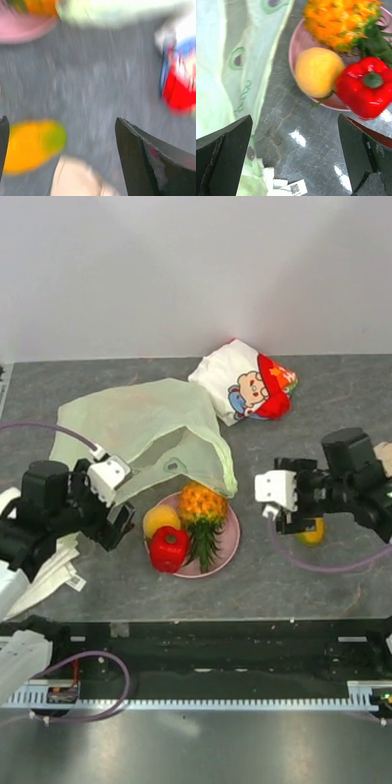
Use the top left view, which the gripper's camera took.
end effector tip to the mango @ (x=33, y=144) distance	14.2 cm
